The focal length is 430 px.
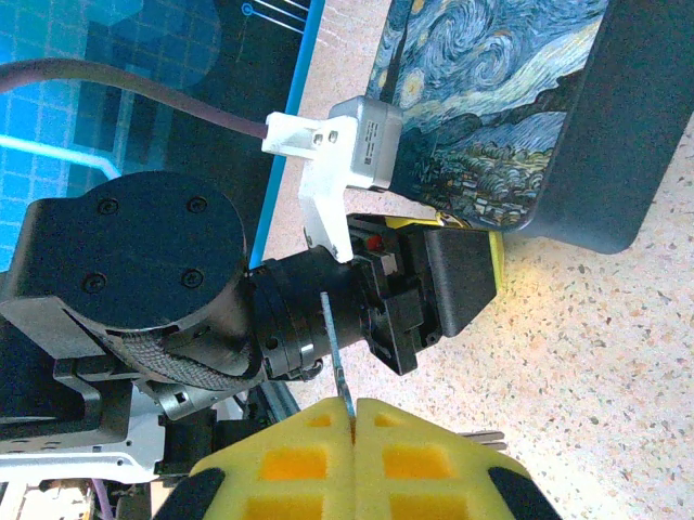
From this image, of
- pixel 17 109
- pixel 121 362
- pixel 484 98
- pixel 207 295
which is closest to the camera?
pixel 207 295

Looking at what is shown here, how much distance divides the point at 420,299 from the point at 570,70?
0.113 m

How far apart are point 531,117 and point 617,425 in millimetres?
142

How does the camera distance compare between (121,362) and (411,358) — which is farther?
(411,358)

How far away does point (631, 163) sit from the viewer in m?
0.169

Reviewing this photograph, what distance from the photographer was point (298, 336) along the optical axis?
19.8 cm

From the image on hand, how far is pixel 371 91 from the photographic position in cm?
28.4

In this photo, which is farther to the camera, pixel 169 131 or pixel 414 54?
pixel 169 131

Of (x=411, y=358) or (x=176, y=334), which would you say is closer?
(x=176, y=334)

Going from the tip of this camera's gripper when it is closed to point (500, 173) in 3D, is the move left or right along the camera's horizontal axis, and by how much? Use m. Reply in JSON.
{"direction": "right", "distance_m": 0.061}

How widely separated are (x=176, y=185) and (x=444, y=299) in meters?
0.133

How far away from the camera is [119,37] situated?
621 millimetres

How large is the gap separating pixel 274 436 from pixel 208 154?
71.8 cm

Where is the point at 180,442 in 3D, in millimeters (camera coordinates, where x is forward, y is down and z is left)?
(462, 195, 184)

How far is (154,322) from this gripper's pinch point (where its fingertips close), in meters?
0.062

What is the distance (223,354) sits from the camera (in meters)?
0.150

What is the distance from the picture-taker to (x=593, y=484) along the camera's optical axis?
195mm

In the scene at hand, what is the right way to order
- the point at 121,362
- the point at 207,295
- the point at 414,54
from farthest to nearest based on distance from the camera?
the point at 414,54 → the point at 121,362 → the point at 207,295

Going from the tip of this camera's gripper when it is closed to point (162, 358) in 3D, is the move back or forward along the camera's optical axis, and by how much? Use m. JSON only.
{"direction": "forward", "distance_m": 0.033}

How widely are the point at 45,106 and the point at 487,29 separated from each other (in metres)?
0.664

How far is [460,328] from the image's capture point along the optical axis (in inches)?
8.50

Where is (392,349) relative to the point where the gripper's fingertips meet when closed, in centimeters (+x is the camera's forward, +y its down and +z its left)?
(10.6, 0.5, -1.9)

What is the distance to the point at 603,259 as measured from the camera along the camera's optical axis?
20.7cm

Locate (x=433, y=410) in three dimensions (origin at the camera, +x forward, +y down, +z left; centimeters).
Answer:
(29.6, 10.2, -5.9)

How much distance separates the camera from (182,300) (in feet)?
0.394

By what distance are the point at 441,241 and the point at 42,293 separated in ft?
0.508

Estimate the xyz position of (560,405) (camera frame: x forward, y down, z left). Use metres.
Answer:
(0.216, 0.072, -0.108)
